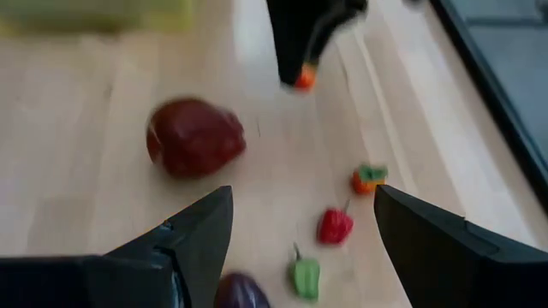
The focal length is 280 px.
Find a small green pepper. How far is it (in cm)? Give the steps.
Position in the image: (304, 275)
Opposite edges: (292, 271), (319, 273)
Span in pixels = √((319 − 292)² + (273 − 271)²) = 27 px
Actual span ≈ 2.3 cm
Distance from the camera = focal length × actual span ÷ span in pixels = 280 × 2.3 ÷ 27 = 23.9 cm
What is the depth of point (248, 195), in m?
0.28
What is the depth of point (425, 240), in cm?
7.3
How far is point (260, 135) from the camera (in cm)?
31.1
